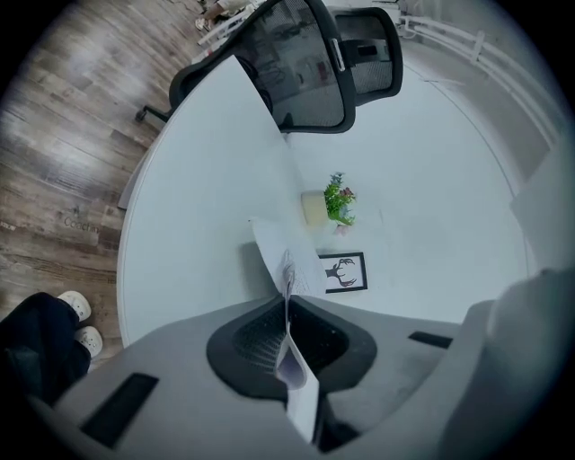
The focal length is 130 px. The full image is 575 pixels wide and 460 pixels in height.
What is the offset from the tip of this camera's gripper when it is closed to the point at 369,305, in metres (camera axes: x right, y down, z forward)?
(0.332, 0.257, 0.353)

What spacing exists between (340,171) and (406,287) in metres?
0.617

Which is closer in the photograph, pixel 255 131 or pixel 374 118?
pixel 255 131

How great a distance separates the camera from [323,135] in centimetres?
73.2

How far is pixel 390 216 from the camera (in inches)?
20.06

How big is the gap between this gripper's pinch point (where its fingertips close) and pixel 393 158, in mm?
818

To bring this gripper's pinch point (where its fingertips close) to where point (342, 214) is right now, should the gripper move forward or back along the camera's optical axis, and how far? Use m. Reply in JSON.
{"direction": "forward", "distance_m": 0.320}

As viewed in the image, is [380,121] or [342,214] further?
[380,121]

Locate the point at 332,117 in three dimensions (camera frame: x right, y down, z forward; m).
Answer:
(0.162, -0.397, 0.381)

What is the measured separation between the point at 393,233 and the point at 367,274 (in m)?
0.212

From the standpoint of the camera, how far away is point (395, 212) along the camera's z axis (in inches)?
19.81

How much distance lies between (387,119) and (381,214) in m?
0.671

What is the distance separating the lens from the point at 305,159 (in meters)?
0.734

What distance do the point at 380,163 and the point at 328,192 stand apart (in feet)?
1.402

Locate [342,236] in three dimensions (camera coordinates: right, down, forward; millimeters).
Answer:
(245, 28, 568)

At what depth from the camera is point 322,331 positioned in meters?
0.067

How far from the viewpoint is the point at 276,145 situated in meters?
0.300

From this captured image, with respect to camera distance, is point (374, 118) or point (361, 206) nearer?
point (361, 206)

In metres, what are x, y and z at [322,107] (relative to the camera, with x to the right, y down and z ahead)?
(0.122, -0.414, 0.356)

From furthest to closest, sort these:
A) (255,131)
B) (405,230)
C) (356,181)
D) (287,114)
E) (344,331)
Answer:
(356,181) → (405,230) → (287,114) → (255,131) → (344,331)

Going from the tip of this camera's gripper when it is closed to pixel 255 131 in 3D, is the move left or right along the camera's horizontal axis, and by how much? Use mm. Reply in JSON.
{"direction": "left", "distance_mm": 64}

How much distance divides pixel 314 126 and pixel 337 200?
308 millimetres

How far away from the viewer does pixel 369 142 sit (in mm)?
613

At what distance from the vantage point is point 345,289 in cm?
47.7

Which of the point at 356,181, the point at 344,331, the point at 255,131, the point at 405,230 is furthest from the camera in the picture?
the point at 356,181

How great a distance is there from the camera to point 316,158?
0.709 meters

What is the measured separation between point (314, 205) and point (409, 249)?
45.1cm
